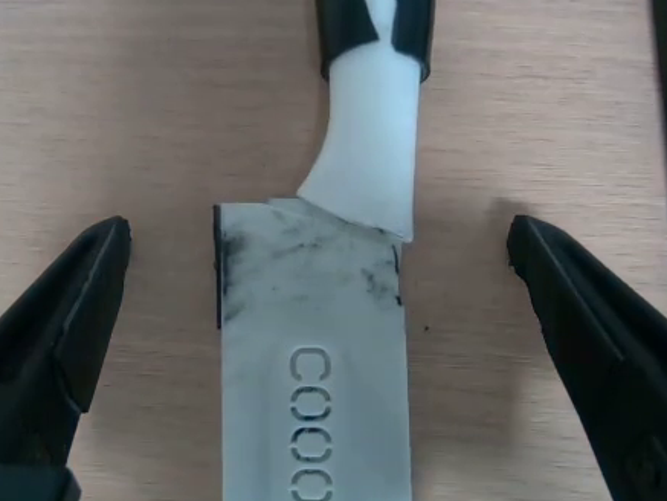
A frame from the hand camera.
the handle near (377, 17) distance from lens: 13 centimetres
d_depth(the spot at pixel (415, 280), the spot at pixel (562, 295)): 4 centimetres
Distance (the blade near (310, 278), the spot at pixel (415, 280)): 3 centimetres
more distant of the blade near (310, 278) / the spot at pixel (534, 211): the spot at pixel (534, 211)
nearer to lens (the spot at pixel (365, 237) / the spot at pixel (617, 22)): the spot at pixel (365, 237)
